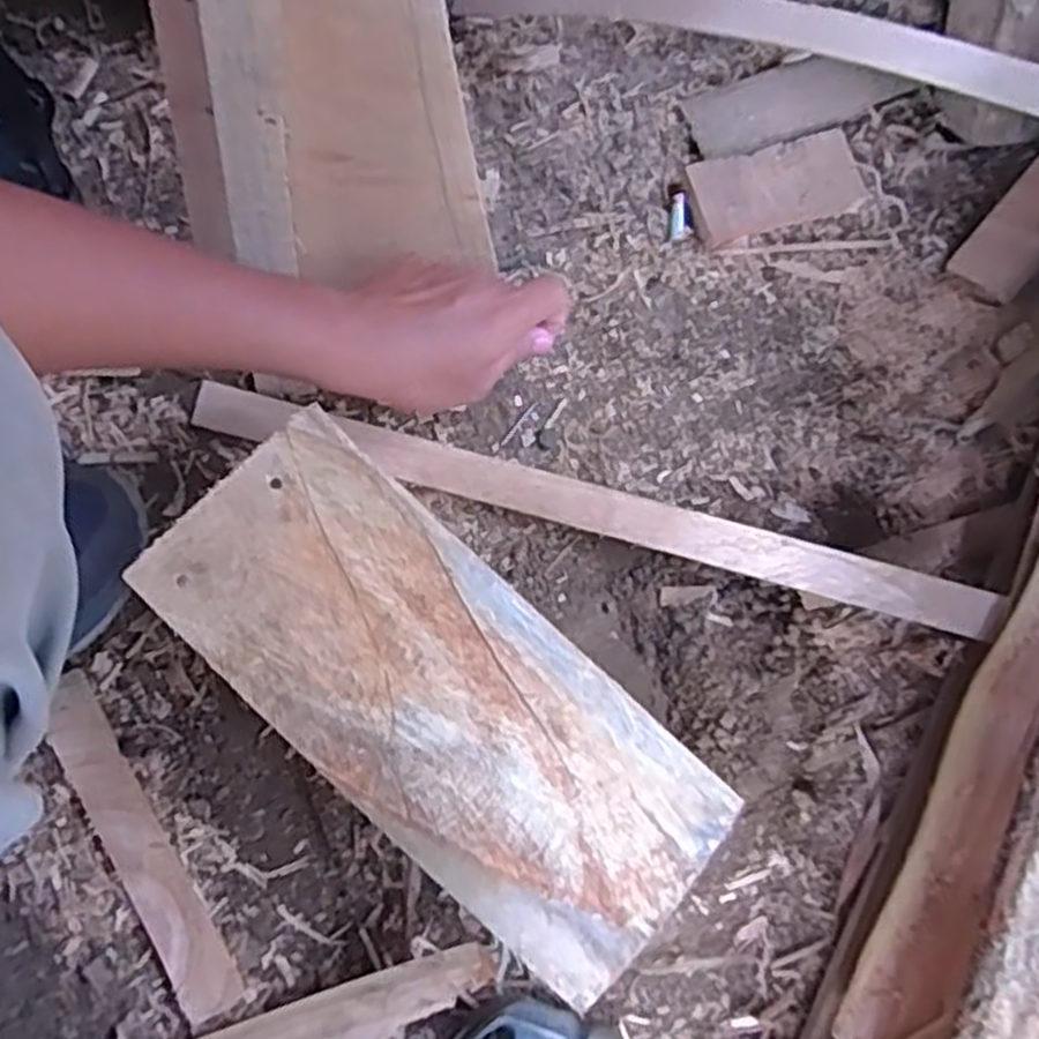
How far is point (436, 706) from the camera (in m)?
0.397
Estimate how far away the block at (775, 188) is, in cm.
59.5
